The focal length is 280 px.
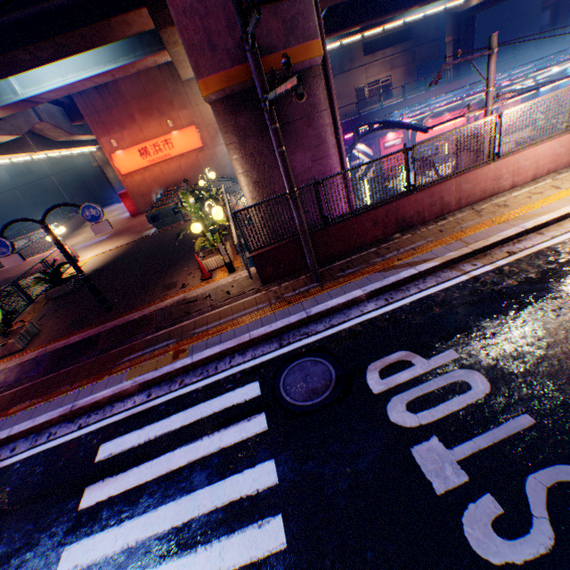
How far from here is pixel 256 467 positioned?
418 cm

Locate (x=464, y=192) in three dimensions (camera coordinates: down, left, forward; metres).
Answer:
(-2.64, -5.13, 8.15)

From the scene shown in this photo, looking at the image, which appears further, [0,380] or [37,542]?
[0,380]

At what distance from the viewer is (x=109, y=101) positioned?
20.1 m

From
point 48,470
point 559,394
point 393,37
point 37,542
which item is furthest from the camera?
point 393,37

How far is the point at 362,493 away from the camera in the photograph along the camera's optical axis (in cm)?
353

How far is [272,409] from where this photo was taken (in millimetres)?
4918

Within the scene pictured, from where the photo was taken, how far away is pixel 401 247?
7680 millimetres

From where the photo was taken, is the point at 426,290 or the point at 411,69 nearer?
the point at 426,290

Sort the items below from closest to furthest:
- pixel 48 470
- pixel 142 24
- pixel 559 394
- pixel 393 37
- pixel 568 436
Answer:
pixel 568 436 < pixel 559 394 < pixel 48 470 < pixel 142 24 < pixel 393 37

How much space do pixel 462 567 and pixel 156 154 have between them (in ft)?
84.8

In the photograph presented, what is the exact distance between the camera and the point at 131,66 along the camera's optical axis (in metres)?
14.1

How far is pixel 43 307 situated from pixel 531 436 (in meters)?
15.3

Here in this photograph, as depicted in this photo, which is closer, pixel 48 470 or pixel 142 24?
pixel 48 470

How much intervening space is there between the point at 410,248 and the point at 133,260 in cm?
1205

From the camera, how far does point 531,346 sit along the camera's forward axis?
448 cm

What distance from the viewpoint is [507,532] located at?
9.52 ft

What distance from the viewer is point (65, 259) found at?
54.7 ft

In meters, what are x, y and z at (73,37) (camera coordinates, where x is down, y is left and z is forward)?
(-8.09, 6.92, 9.33)

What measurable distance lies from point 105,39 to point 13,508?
13.9m

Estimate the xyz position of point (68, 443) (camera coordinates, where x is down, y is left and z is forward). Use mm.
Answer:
(3142, 4310, 5664)

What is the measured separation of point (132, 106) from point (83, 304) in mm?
17070

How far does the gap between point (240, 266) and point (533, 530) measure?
813 centimetres
